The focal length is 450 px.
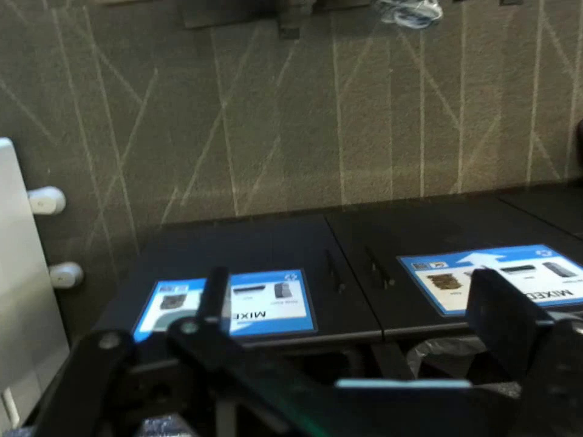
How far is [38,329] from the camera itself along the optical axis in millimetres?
1120

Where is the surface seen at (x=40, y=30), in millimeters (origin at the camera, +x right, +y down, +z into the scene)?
(-616, -464, 1064)

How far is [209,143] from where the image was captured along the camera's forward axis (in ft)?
3.81

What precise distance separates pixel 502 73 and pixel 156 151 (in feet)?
2.97

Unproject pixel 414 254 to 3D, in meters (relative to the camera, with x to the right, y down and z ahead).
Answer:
(0.233, 0.069, 0.864)

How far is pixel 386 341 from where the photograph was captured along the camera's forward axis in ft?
2.07

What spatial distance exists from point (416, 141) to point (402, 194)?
0.14 metres

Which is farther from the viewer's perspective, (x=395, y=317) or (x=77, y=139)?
(x=77, y=139)

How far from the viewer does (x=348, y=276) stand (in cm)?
80.0

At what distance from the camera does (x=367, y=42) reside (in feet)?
3.64

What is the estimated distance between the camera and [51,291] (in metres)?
1.20

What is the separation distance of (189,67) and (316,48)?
1.044 ft

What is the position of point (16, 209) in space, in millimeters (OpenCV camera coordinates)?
(-701, -24, 1098)

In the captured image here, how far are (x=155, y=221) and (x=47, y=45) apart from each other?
513mm

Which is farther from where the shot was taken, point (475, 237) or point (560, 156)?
point (560, 156)

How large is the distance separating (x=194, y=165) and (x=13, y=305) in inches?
21.98

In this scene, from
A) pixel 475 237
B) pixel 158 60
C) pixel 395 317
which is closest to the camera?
pixel 395 317

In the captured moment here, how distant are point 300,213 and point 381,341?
63.7 centimetres

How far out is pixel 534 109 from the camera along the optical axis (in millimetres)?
1180

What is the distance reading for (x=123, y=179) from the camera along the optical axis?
46.49 inches

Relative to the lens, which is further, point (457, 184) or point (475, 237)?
point (457, 184)

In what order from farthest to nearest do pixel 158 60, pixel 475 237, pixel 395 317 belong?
pixel 158 60
pixel 475 237
pixel 395 317

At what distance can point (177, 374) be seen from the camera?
0.10 meters
